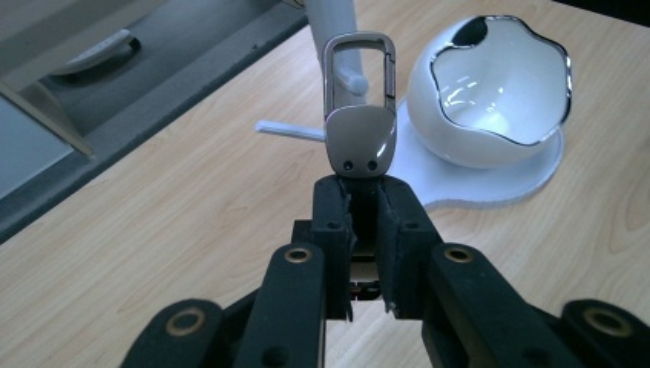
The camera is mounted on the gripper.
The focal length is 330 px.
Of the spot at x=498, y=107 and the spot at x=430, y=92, the spot at x=430, y=92 is higher.
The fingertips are 20 cm off the table.
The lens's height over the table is 30 cm.
